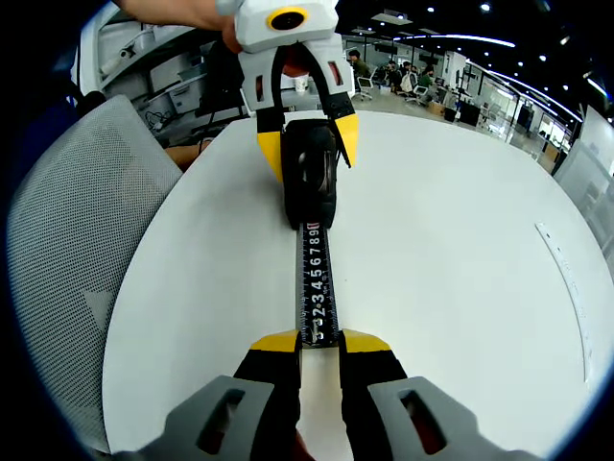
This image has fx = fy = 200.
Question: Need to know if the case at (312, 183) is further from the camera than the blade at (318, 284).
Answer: Yep

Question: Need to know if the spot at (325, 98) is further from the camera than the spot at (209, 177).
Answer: Nope

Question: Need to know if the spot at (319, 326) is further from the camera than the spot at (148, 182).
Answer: Nope

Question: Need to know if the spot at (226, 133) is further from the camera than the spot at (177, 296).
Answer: Yep

